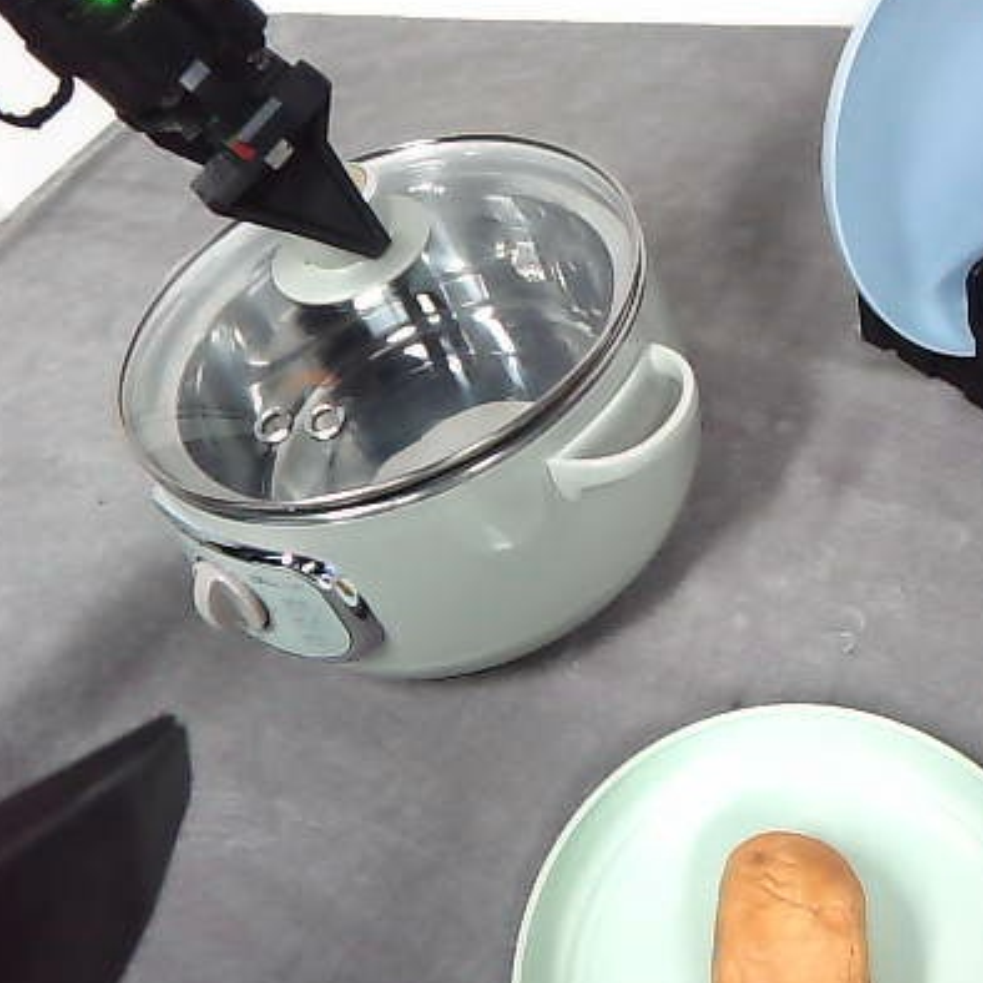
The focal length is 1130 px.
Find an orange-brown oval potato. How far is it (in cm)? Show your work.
Position in the image: (789, 929)
Edges: (714, 955), (866, 955)
Apparent size = 866 - 714 = 152 px
Real size ~ 4.8 cm
Distance from the camera = focal length * real size / apparent size = 1130 * 4.8 / 152 = 35.7 cm
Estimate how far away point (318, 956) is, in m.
0.454
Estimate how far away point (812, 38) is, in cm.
81.2
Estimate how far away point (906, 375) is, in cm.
58.3
